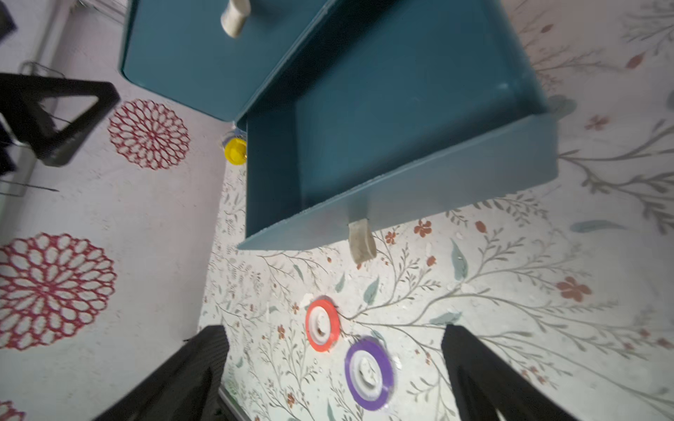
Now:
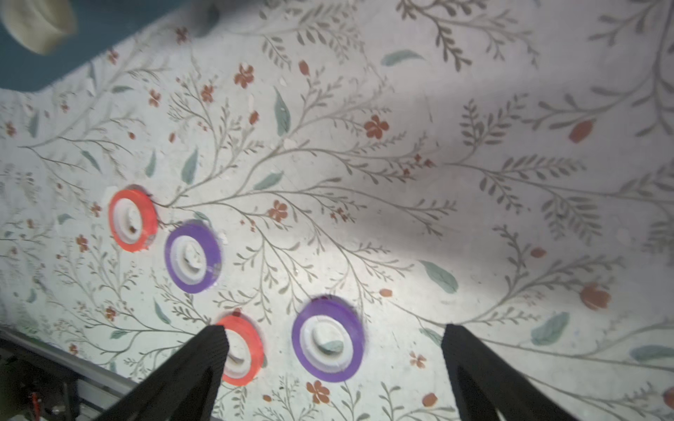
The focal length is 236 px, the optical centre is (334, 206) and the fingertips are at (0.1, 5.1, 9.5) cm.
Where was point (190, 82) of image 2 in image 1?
[377, 228]
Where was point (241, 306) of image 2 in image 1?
out of view
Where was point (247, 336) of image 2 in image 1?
out of view
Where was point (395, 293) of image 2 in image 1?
out of view
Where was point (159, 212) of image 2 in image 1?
[342, 322]
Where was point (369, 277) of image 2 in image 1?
out of view
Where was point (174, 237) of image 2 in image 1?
[355, 350]
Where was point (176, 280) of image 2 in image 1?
[352, 389]
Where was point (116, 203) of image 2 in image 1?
[312, 309]
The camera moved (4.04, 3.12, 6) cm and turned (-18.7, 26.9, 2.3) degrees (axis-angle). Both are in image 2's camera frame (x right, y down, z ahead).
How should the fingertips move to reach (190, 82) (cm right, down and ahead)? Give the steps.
Same point in image 1: (377, 228)
Lens distortion: small
With the camera's turn undone = (377, 228) rotated by (18.7, -26.9, -2.3) degrees = (262, 148)
Shift in x = 262 − 190 = 72 px
Pixels from centre = 262 − 334 = -72 px
Depth = (focal length × move right − pixels from centre × move ahead) / shift = (236 × 4.04 − (-72) × 6) / 72 = (953.44 − (-432)) / 72 = 1385.44 / 72 = 19.2 cm
Right of the camera ≈ -11.7 cm
Down from the camera ≈ -9.4 cm
From the fingertips = (right, down, depth) − fingertips = (-11.7, -9.4, 19.2) − (0.1, 5.1, 9.5) = (-11.8, -14.5, 9.7) cm
Between the fingers? no
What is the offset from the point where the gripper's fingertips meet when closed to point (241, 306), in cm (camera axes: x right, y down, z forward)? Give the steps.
Same point in image 1: out of view, so can't triangulate
Depth ≈ 19.9 cm
Right of the camera ≈ -7.8 cm
Down from the camera ≈ 7.9 cm
From the fingertips = (right, down, depth) − fingertips = (-7.8, 7.9, 19.9) − (0.1, 5.1, 9.5) = (-7.9, 2.8, 10.4) cm
Between the fingers? no
